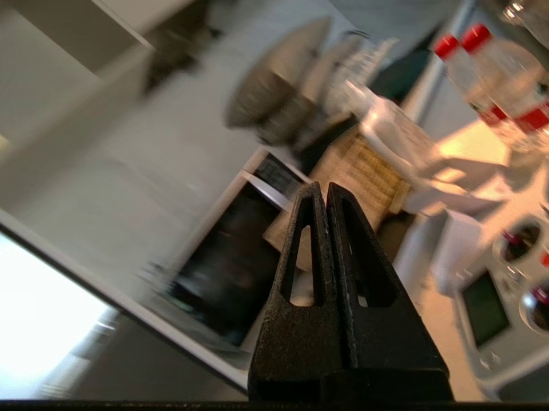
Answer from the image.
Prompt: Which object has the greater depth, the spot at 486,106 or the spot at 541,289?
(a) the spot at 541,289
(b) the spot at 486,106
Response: (b)

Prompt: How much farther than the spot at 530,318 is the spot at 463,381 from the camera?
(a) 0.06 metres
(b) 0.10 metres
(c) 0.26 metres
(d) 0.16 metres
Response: (a)

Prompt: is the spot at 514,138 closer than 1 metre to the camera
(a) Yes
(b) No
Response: (a)

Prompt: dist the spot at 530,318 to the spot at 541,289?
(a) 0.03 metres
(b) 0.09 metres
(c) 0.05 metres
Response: (a)

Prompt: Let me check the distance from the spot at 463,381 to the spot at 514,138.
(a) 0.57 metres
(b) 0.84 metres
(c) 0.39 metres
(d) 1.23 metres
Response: (c)

